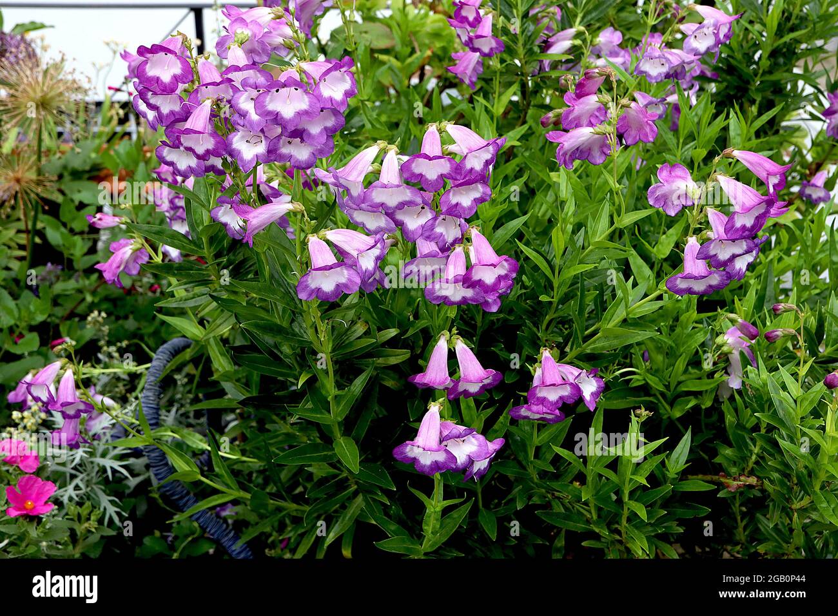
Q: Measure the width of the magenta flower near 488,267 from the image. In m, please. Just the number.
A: 0.037
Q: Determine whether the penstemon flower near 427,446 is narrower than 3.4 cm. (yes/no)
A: No.
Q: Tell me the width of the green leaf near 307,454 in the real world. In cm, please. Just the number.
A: 1.5
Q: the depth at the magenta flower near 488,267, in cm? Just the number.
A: 85.8
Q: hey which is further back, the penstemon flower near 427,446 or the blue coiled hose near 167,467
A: blue coiled hose
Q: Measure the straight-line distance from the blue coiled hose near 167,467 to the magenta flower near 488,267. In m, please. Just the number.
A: 0.411
